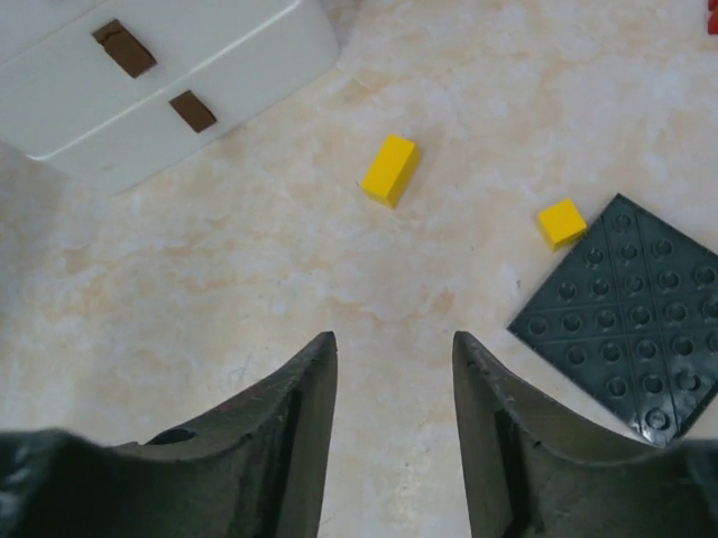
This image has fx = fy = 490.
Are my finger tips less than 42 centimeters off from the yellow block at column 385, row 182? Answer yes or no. yes
